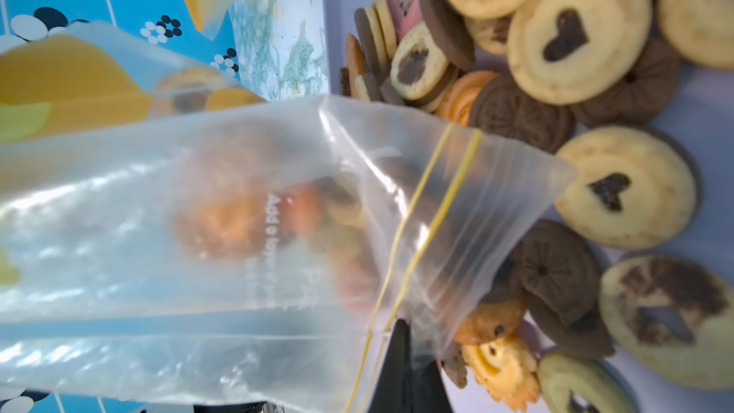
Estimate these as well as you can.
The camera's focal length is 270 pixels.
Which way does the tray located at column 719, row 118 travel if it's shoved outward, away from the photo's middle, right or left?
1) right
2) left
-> 1
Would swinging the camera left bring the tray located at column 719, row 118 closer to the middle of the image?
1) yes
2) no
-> 2
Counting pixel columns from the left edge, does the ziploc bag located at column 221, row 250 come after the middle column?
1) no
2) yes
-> 1
